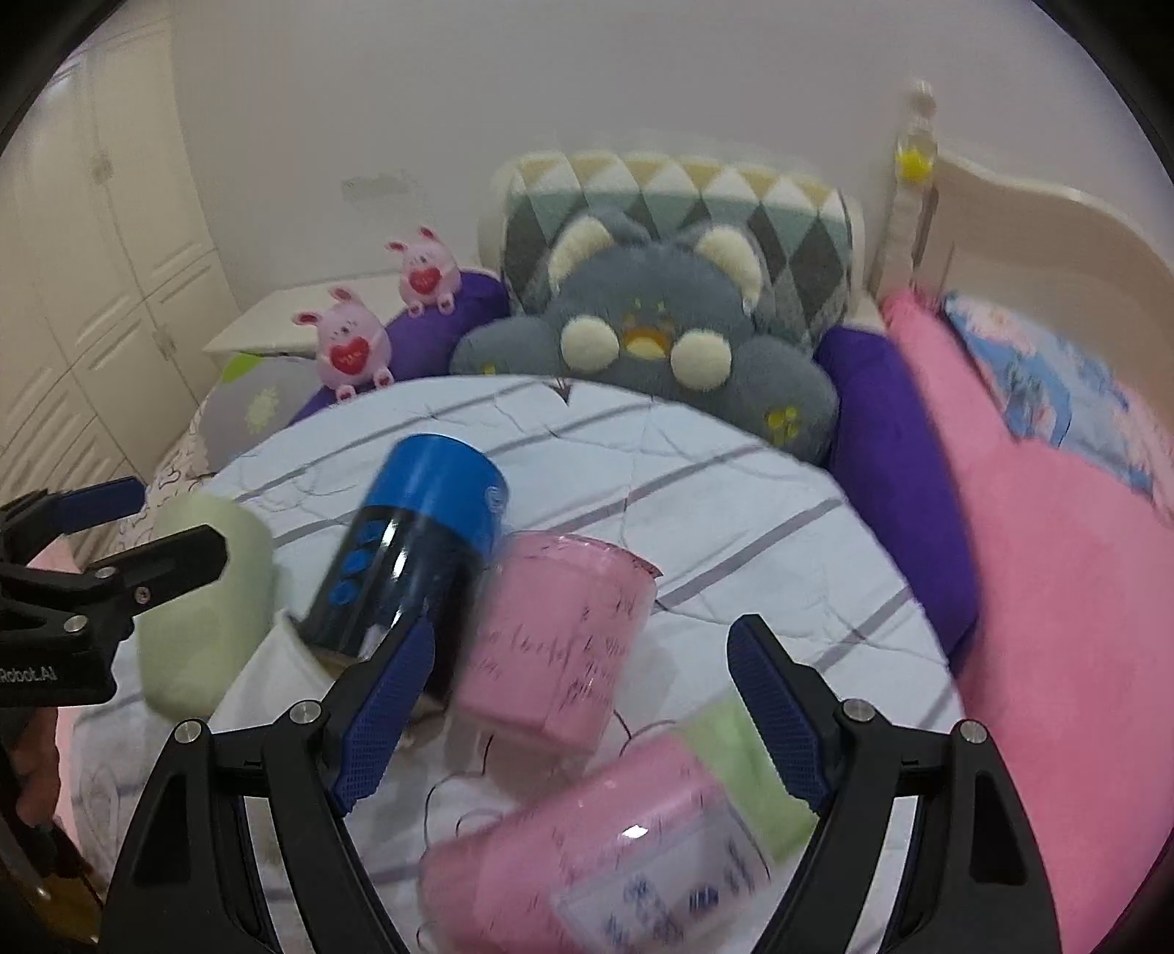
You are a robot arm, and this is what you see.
Poking the purple cushion @ (886,459) so it moves away from the image's vertical centre line: left or right side?
=> left
If a radar at the camera scanned the scene, which of the grey plush bear or the pink cup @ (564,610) would give the longer echo delay?
=> the grey plush bear
Cropping in from just one edge, from which edge, top or bottom, would the grey plush bear survive longer than the pink cup?
=> bottom
